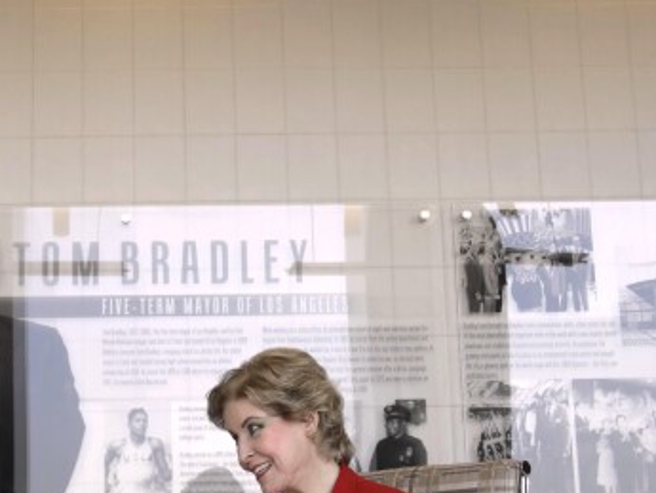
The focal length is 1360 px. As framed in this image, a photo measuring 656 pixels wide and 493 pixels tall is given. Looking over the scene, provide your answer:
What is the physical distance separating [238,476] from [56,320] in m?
0.68

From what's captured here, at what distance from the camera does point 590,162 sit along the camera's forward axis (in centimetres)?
412

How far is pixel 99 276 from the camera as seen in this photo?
384 centimetres

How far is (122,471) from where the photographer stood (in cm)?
375

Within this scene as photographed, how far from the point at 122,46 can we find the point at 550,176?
1.32 metres

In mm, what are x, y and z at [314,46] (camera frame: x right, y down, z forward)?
(-42, -597, 4090)

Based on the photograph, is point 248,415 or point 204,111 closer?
point 248,415

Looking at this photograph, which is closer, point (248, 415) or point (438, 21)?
point (248, 415)

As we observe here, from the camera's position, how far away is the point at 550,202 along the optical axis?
4073 millimetres

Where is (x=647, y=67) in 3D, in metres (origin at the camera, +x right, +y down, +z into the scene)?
(0.95, -0.53, 4.21)

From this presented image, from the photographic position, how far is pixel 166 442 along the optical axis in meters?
3.79

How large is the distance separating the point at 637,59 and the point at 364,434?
1412 mm

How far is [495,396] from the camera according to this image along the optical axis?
3921 millimetres

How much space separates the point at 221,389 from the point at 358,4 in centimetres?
195

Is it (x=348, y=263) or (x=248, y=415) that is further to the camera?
(x=348, y=263)

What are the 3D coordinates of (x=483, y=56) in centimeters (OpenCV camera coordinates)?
(46, -57, 415)

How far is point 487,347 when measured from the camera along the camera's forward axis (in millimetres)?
3948

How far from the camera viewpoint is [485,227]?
4.02 metres

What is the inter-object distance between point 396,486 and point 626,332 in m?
1.55

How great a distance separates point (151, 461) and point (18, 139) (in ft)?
3.31

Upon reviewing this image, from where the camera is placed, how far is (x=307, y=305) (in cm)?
392
